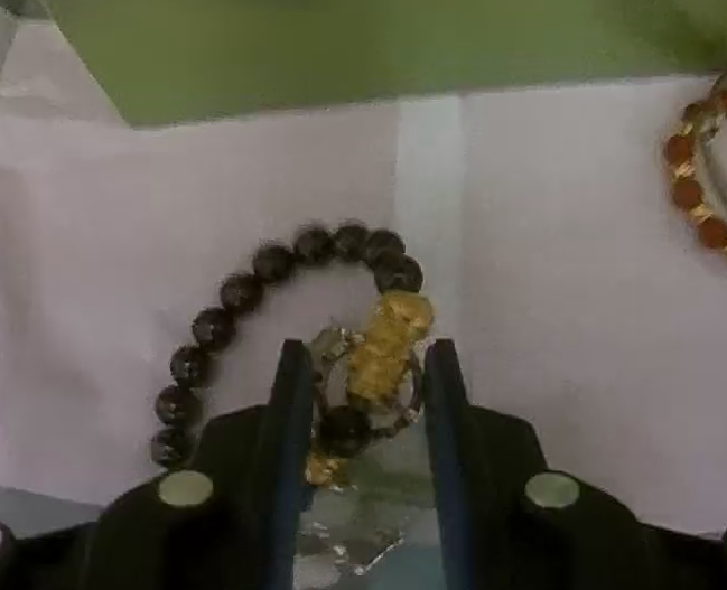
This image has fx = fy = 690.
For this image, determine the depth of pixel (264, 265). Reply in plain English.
The z-distance from the camera to pixel (264, 265) is 15.4 centimetres.
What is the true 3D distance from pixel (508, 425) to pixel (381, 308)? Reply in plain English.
The segment joining pixel (508, 425) and pixel (381, 308) has a length of 4.9 centimetres.
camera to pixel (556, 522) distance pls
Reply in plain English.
Pixel (556, 522) appears at a camera distance of 7.5 centimetres.
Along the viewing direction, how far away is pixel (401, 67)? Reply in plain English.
Pixel (401, 67) is at a depth of 15.3 centimetres.
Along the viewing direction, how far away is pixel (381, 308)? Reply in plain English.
The photo places pixel (381, 308) at a depth of 14.1 centimetres.
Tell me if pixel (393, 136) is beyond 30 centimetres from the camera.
Nope.
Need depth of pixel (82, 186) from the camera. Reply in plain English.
Seen from the camera, pixel (82, 186) lies at a depth of 16.4 centimetres.
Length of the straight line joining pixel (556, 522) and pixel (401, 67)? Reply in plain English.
distance from pixel (556, 522) to pixel (401, 67) is roughly 11.2 centimetres
